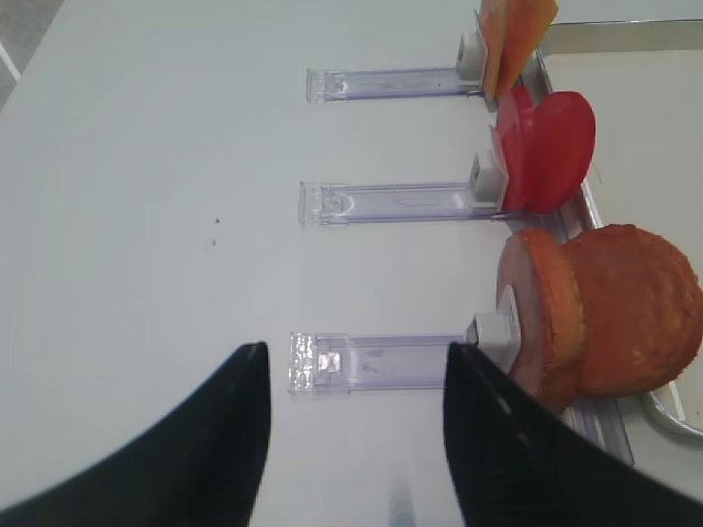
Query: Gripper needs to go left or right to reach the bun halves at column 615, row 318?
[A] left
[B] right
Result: B
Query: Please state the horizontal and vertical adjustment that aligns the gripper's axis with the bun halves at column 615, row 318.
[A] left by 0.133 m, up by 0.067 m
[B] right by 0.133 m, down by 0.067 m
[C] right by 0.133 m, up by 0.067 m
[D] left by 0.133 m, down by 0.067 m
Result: B
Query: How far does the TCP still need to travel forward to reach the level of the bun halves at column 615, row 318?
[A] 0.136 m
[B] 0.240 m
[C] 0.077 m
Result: A
